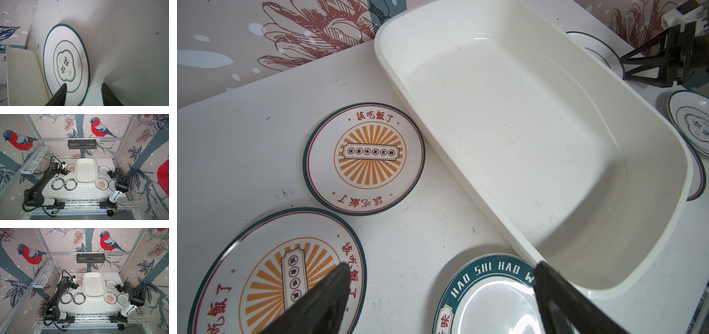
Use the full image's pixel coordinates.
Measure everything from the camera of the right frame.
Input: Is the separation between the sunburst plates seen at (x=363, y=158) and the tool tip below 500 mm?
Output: yes
